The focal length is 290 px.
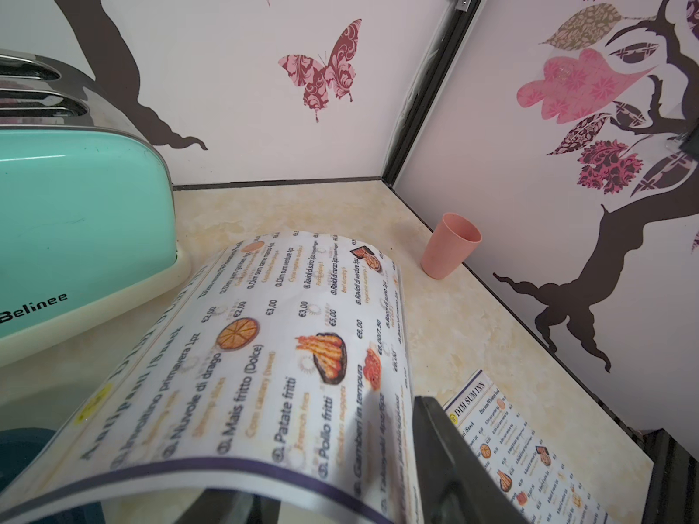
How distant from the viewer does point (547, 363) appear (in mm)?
523

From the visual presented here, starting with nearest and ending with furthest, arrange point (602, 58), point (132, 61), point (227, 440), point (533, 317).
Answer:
1. point (227, 440)
2. point (132, 61)
3. point (602, 58)
4. point (533, 317)

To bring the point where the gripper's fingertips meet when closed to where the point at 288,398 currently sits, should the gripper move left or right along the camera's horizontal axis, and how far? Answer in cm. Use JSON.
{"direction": "left", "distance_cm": 1.7}

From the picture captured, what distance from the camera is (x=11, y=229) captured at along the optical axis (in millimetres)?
208

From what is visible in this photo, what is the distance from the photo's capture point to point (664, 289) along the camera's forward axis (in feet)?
1.55

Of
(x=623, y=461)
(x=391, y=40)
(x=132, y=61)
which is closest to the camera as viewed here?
(x=132, y=61)

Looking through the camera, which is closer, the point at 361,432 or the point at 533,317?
the point at 361,432

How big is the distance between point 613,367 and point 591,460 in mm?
209

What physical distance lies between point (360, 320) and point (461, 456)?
0.06 meters

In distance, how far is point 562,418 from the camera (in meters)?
0.45

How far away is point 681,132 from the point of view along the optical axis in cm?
42.1

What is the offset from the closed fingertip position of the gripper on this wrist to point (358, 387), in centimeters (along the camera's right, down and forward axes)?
(0.3, -0.8, 0.2)

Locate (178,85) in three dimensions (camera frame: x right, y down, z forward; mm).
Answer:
(-262, -254, 439)

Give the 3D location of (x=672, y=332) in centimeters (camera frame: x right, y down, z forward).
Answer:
(52.2, 10.7, 47.8)

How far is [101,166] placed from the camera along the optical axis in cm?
22.8

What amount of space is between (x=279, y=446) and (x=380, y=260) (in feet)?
0.40

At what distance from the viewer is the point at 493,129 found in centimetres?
61.6

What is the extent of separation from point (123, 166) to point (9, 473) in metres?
0.21

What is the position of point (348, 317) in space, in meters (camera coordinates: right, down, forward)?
(0.000, 0.021, 0.122)

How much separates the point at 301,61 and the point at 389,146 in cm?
34.0

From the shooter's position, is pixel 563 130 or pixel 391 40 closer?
pixel 563 130

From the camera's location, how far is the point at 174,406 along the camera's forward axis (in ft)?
0.27

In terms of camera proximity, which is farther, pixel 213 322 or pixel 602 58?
pixel 602 58

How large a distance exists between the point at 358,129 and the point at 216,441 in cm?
71.1

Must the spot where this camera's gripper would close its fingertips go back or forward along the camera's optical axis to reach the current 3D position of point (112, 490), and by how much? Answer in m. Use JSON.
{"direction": "back", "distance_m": 0.029}

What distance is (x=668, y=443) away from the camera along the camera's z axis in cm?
48.9

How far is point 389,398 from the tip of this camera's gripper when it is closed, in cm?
1.8
